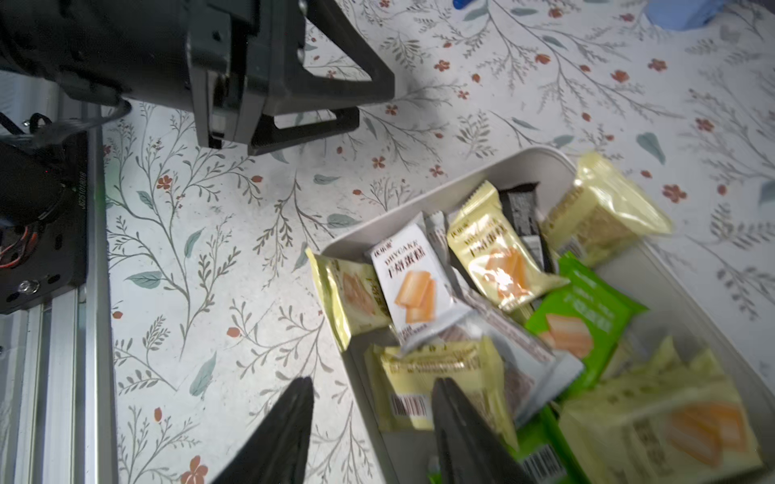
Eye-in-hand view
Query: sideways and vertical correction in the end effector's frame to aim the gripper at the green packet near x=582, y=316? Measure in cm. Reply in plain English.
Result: To center the green packet near x=582, y=316 on the tool axis, the gripper moves 13 centimeters right and 3 centimeters down.
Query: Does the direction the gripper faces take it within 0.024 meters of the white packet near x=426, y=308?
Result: nope
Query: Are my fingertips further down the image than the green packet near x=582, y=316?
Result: Yep.
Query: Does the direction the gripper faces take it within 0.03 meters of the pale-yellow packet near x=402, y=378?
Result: nope
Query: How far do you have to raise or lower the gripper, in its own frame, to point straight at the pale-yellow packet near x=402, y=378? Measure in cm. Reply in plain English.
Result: The gripper's vertical error to the pale-yellow packet near x=402, y=378, expressed in its own frame, is 6 centimeters down.
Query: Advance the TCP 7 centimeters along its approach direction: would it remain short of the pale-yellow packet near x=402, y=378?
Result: nope
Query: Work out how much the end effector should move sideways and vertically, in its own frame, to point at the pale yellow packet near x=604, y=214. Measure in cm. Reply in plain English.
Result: The sideways and vertical offset from the gripper's axis to the pale yellow packet near x=604, y=214 is 13 centimeters right and 3 centimeters up.
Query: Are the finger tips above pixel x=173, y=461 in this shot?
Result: Yep.
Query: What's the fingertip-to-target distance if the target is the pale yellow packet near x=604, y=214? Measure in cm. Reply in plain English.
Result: The pale yellow packet near x=604, y=214 is located 15 centimeters from the end effector's fingertips.
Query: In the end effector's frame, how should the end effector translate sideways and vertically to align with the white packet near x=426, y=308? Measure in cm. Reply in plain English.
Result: Aligning the claw with the white packet near x=426, y=308 in gripper coordinates takes 3 centimeters right and 2 centimeters down.
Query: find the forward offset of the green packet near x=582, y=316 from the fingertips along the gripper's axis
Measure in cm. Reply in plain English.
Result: The gripper's remaining advance to be level with the green packet near x=582, y=316 is 7 centimeters.
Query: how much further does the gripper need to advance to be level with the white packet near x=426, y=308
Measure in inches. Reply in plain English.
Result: Along where the gripper points, the separation between its tips and the white packet near x=426, y=308 is 3 inches.
